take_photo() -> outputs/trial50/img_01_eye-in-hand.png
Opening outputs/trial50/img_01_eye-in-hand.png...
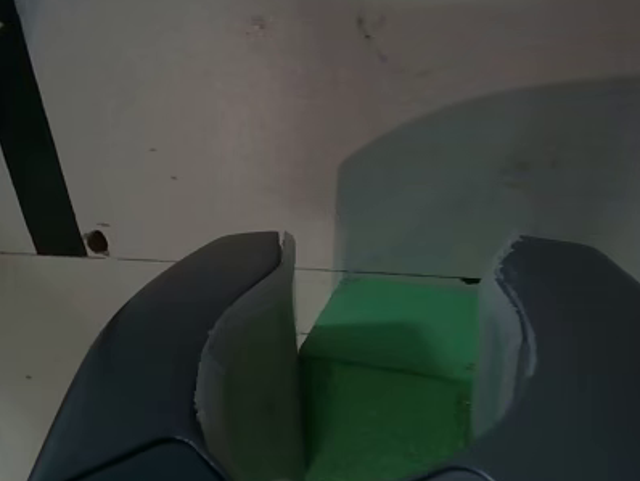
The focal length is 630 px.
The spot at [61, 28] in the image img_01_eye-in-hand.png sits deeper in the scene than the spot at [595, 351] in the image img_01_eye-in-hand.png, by 9.1 centimetres.
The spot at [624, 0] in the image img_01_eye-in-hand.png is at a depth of 12.9 centimetres.
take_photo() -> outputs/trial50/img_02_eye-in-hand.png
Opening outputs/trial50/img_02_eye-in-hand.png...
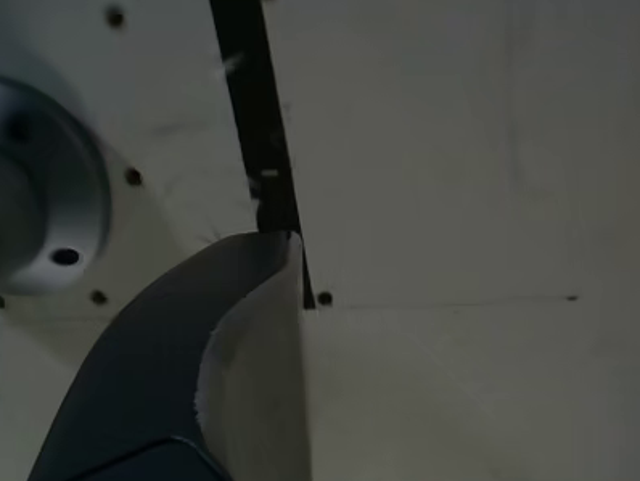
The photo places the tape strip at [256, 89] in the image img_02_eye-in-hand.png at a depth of 26.2 centimetres.
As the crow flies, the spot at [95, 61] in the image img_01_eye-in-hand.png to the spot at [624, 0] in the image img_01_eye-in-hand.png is 12.5 centimetres.
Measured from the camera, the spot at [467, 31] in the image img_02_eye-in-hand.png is 24.4 centimetres away.
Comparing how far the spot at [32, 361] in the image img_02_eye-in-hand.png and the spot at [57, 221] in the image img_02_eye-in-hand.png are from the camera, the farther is the spot at [32, 361] in the image img_02_eye-in-hand.png.
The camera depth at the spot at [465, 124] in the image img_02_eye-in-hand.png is 25.8 centimetres.
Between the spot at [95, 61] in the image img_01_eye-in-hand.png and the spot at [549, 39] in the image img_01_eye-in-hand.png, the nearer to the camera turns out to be the spot at [549, 39] in the image img_01_eye-in-hand.png.
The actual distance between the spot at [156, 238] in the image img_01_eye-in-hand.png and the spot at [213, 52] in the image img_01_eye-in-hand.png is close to 5.7 centimetres.
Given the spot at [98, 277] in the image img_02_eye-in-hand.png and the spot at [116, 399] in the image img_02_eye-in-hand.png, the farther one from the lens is the spot at [98, 277] in the image img_02_eye-in-hand.png.
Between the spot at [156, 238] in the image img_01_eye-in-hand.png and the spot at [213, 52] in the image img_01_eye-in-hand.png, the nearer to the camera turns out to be the spot at [213, 52] in the image img_01_eye-in-hand.png.
